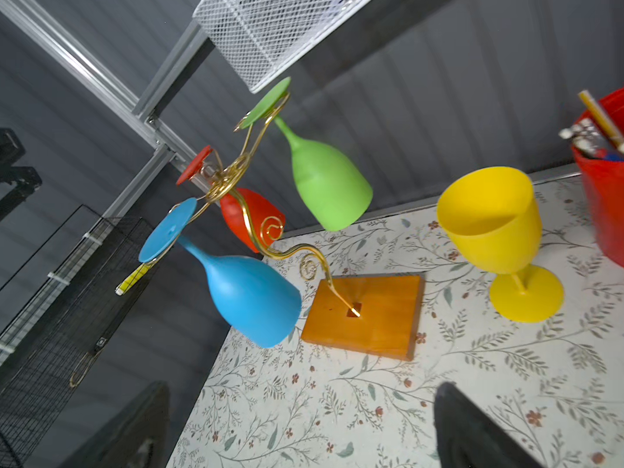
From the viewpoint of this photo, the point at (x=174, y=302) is 27.9 inches away.
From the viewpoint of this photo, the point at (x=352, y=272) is 23.3 inches away.
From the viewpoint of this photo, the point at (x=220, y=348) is 30.7 inches away.
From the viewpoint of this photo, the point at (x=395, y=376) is 16.4 inches away.
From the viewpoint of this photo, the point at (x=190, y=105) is 24.8 inches away.
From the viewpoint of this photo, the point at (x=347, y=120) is 20.9 inches away.
